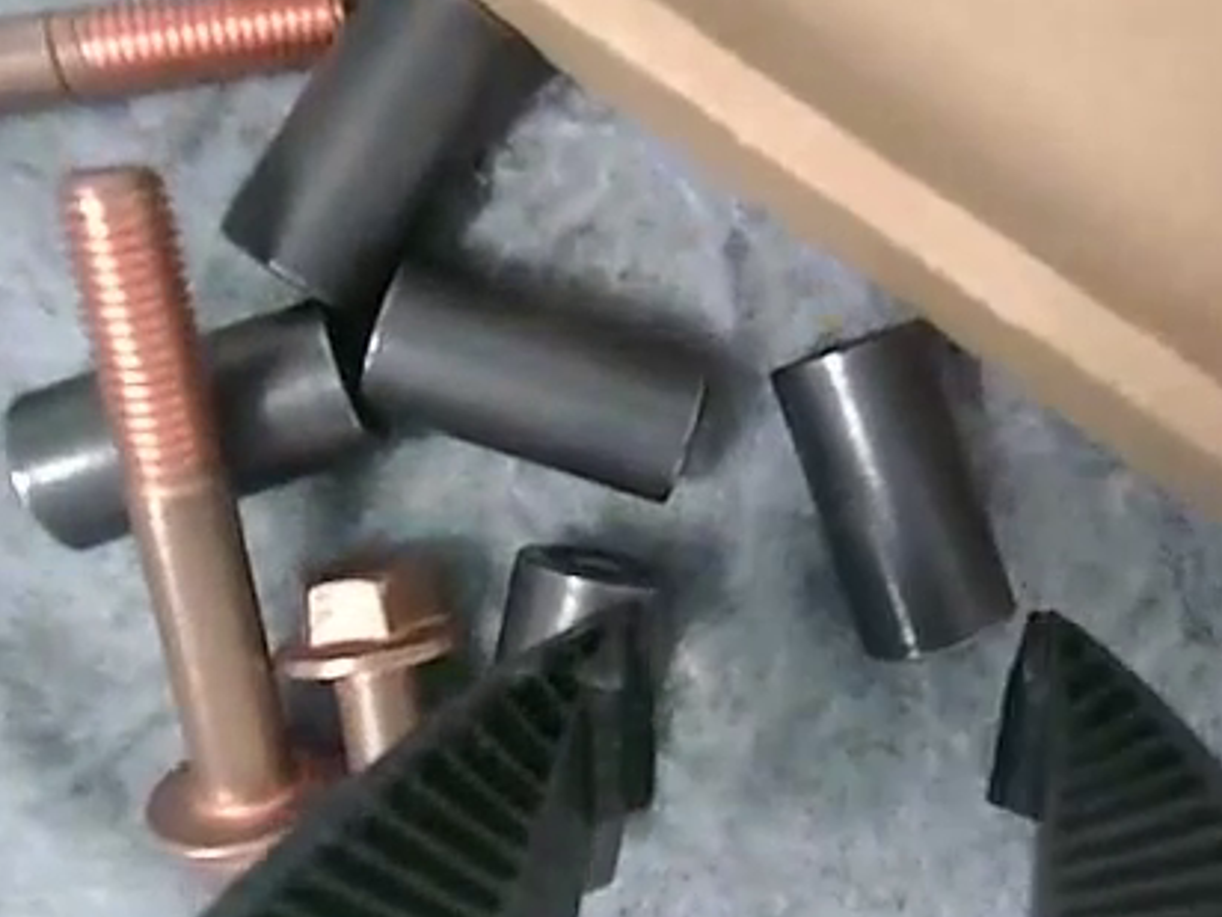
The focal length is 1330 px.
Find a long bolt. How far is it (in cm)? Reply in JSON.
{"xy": [146, 464], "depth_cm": 13.2}
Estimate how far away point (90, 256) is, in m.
0.125
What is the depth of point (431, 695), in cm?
15.5
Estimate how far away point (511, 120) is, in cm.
15.6
